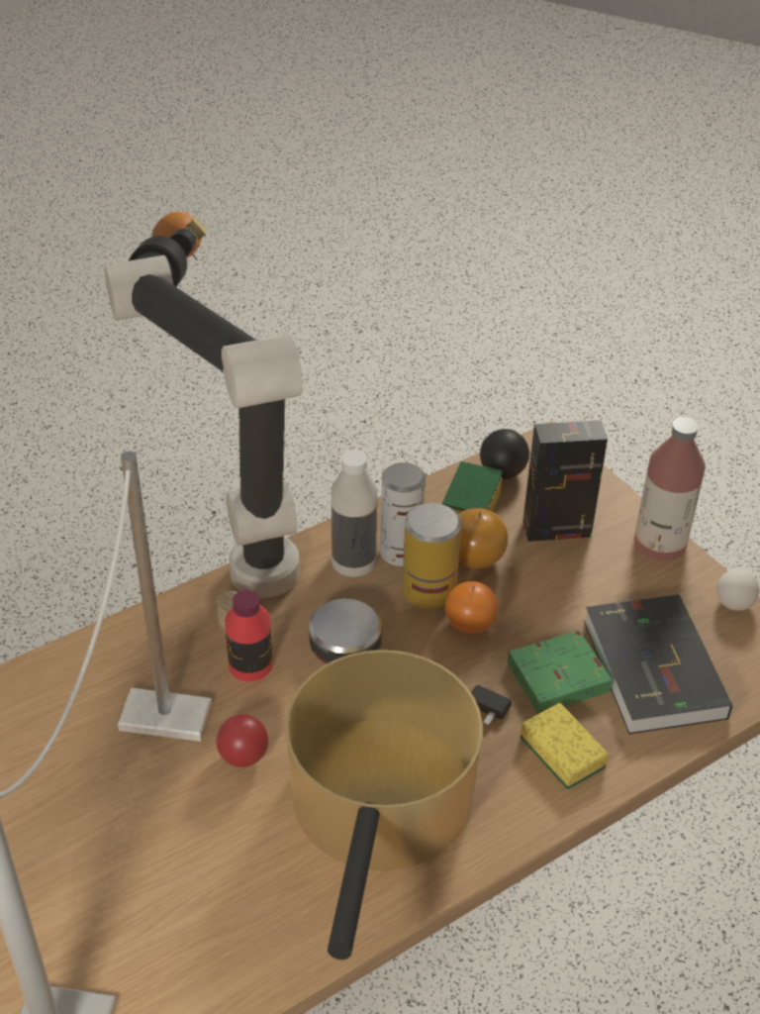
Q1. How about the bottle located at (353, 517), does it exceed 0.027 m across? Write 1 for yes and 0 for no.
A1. 1

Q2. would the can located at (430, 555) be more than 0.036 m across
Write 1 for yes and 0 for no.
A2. 1

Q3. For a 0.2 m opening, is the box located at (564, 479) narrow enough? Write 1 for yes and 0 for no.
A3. 1

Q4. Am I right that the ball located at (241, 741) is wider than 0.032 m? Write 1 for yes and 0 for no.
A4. 1

